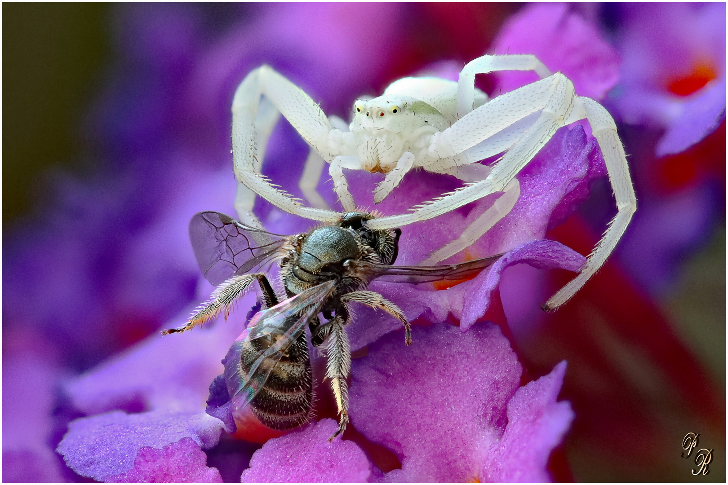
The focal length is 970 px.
Relative to the camera, the white crab spider at <427, 145> sits at a depth of 4.3cm.
